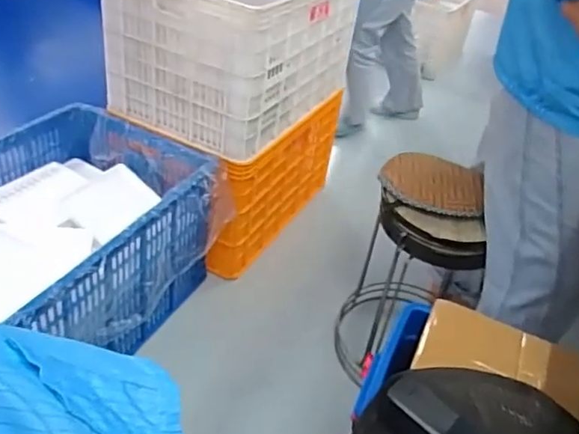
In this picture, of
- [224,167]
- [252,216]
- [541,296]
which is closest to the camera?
[541,296]

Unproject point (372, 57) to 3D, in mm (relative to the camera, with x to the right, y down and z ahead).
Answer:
(337, -654, 2157)

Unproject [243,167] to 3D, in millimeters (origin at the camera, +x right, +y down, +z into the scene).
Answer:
(-115, -132, 1387)

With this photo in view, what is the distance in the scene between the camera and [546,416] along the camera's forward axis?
631 millimetres

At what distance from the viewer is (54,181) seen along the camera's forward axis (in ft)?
4.610

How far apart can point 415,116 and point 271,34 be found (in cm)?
140.1

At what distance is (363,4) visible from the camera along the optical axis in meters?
2.096

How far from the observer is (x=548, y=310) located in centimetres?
104.9

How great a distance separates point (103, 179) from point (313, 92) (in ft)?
2.005

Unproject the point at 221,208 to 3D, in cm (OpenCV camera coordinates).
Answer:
(-16.8, -3.0, 140.3)

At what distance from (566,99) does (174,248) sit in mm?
909

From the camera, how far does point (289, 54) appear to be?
4.468ft

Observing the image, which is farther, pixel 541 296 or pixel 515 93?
pixel 541 296

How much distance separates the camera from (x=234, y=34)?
3.841 feet

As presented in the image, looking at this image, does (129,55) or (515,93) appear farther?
(129,55)

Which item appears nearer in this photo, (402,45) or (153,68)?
(153,68)

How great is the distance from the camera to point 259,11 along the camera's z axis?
3.704 ft

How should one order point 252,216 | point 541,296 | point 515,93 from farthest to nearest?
point 252,216
point 541,296
point 515,93

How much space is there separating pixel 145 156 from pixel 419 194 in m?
0.703

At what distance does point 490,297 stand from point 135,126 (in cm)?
95.3

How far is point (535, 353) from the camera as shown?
0.756 metres

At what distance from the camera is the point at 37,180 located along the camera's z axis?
140.7 cm

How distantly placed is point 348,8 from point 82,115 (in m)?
0.800
